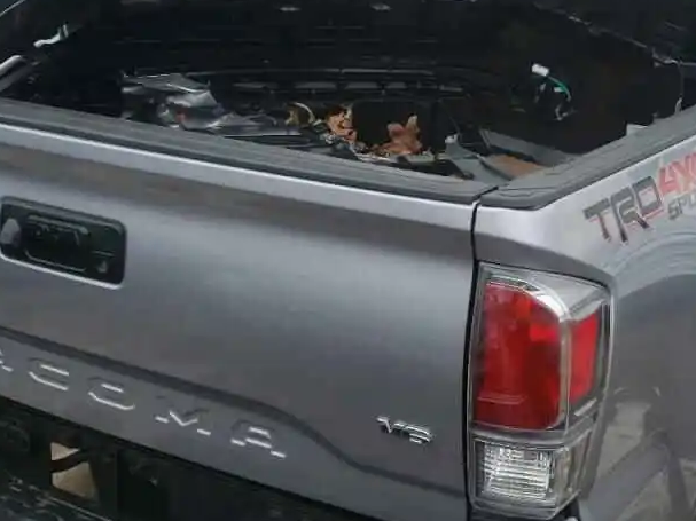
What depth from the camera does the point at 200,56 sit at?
3141 millimetres

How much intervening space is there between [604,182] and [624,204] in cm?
6

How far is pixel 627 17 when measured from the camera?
2822mm

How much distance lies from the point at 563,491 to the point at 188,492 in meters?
0.76

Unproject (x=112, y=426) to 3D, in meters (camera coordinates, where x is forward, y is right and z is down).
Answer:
(2.36, -0.47, 0.33)

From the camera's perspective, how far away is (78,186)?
2.28 meters

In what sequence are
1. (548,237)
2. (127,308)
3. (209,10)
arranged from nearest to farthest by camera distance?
1. (548,237)
2. (127,308)
3. (209,10)

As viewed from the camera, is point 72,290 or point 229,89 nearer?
point 72,290

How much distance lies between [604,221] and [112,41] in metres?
1.52

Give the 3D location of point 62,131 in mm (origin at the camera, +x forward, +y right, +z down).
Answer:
(2299, -563, -257)

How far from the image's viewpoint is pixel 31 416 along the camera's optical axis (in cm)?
251

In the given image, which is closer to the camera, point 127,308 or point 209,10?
point 127,308

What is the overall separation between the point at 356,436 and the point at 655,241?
66cm

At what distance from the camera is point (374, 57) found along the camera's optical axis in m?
3.22

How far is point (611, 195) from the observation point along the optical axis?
2.03m

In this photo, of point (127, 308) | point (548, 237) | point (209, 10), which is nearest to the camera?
point (548, 237)

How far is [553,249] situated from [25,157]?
3.63 ft

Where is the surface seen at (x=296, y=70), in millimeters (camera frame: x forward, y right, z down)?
(3243, -145, -536)

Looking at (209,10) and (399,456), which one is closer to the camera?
(399,456)

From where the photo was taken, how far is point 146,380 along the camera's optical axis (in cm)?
227

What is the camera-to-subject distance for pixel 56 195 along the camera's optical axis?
90.9 inches

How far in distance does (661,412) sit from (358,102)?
4.67ft

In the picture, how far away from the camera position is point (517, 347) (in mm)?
1853
